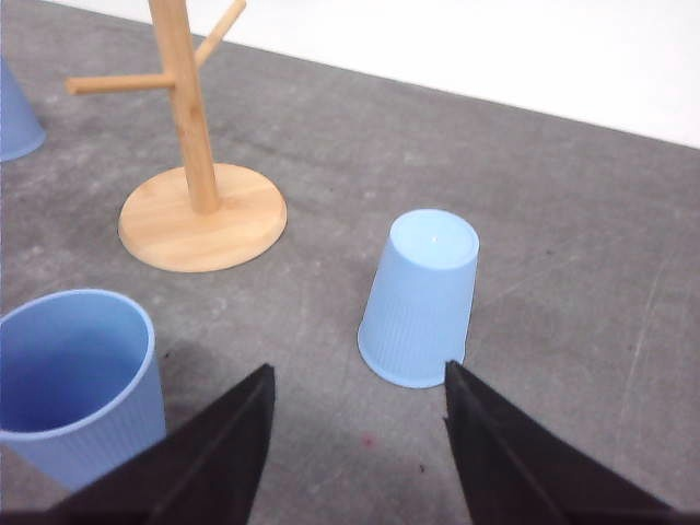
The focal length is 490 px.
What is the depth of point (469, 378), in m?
0.12
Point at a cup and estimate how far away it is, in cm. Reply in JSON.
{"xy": [413, 325], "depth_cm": 32.1}
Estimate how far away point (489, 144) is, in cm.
60.7
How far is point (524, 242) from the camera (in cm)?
48.0
